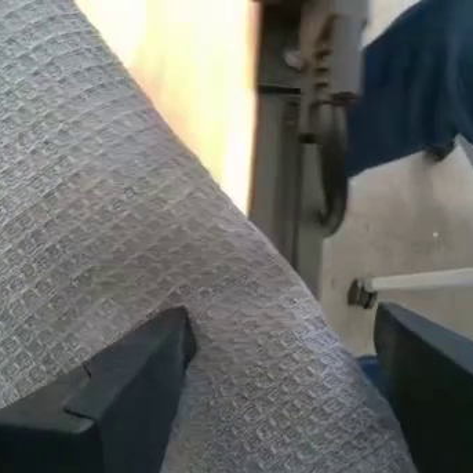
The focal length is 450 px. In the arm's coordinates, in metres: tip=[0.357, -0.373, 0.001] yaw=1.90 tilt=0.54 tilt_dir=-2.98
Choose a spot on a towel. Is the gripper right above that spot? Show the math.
Towel: at (0, 207)
Where the gripper would land: (279, 330)
Offset right in the picture ≈ -0.065 m
Offset up in the picture ≈ 0.026 m
Picture right, in the arm's axes = (cos(yaw), sin(yaw)) = (cos(1.90), sin(1.90)) = (-0.323, 0.946)
Picture up, in the arm's axes = (-sin(yaw), cos(yaw)) = (-0.946, -0.323)
Move = offset right * picture right + offset up * picture up = -0.065 * (-0.323, 0.946) + 0.026 * (-0.946, -0.323) = (-0.004, -0.070) m
New position = tip + move = (0.357, -0.373) + (-0.004, -0.070) = (0.353, -0.443) m
Distance to move = sqrt((-0.004)^2 + (-0.070)^2) = 0.070 m
Lined up (within 0.02 m)? 0.070 >= 0.02, so no
